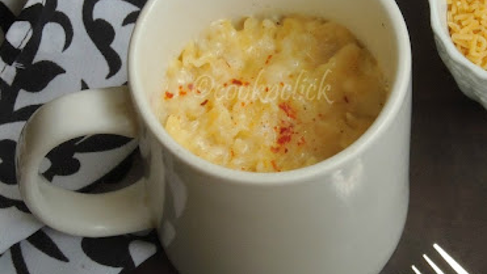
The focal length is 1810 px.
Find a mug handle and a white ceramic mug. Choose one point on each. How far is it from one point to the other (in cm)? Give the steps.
Mug handle: at (76, 202), depth: about 59.3 cm
White ceramic mug: at (238, 206), depth: about 54.3 cm
Difference across the image: about 5.5 cm
Depth difference = 59.3 - 54.3 = 5.0 cm
Distance = sqrt(difference across the image^2 + depth difference^2) = sqrt(5.5^2 + 5.0^2) = 7.4 cm
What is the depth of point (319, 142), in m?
0.57
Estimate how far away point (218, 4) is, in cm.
60.2
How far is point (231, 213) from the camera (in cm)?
54.7
